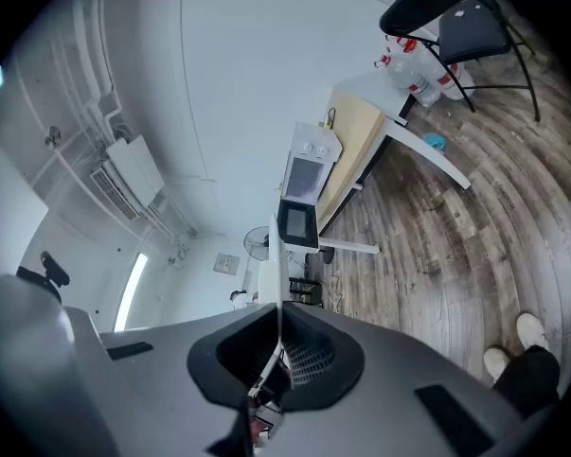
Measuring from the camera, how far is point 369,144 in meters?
0.428

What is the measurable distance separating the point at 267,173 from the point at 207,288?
274.9 cm

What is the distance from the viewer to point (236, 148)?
1.458 m

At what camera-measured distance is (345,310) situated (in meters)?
1.435

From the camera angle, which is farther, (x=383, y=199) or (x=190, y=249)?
(x=190, y=249)

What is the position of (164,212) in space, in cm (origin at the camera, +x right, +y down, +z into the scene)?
(-234.1, -32.6, 225.0)

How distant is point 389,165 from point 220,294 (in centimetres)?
360.0

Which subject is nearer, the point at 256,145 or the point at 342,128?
the point at 342,128

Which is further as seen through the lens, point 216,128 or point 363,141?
point 216,128

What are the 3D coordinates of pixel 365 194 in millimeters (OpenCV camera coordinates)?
(944, -403, 1532)

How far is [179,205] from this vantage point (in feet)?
8.250

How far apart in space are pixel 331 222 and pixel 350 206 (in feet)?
1.874

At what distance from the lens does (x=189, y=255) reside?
3103 millimetres

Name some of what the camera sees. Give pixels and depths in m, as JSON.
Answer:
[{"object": "microwave", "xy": [306, 180], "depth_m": 0.842}, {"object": "plate", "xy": [277, 274], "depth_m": 0.109}]

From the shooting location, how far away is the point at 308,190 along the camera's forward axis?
890mm

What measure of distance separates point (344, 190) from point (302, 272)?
2816mm

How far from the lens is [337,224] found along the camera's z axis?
2.149m

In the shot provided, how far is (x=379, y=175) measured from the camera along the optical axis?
4.325 ft
